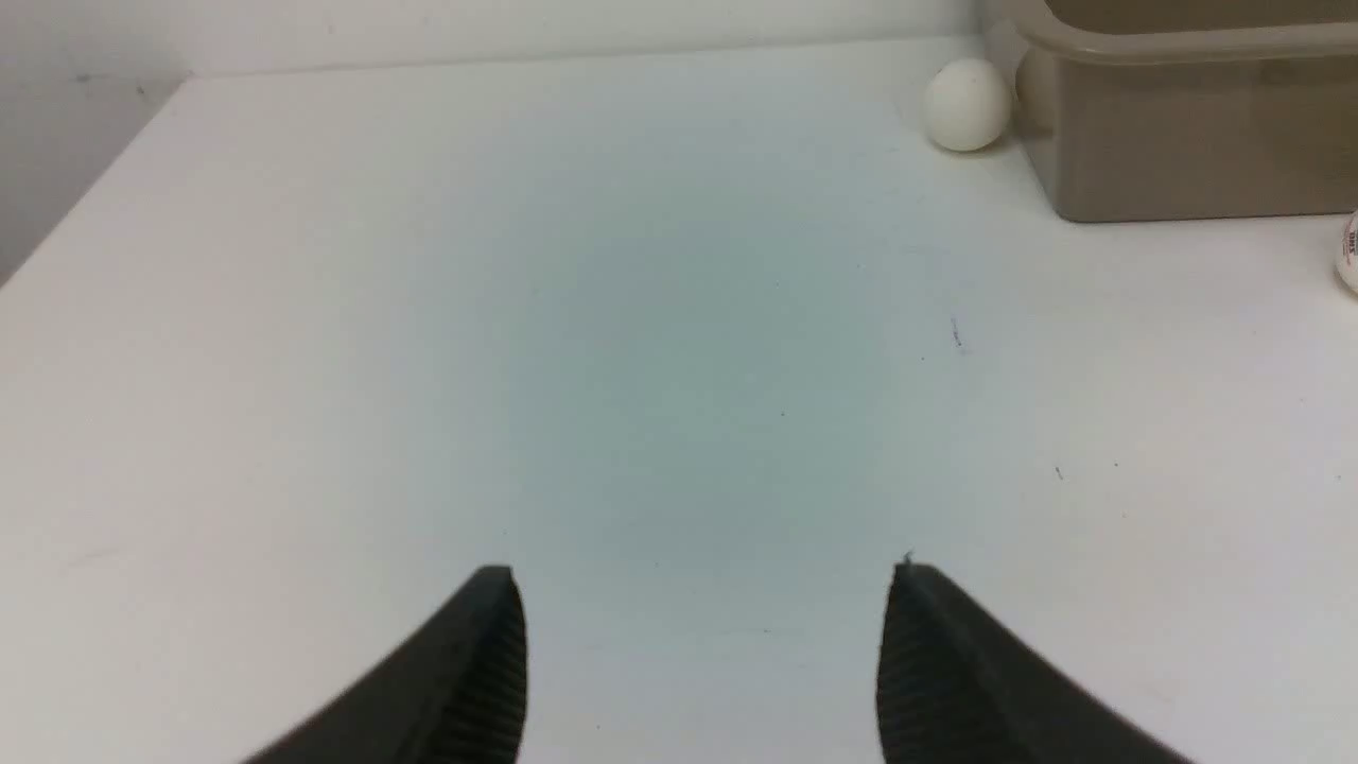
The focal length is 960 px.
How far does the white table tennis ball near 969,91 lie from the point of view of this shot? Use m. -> 0.429 meters
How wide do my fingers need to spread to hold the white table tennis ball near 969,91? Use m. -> 0.038 meters
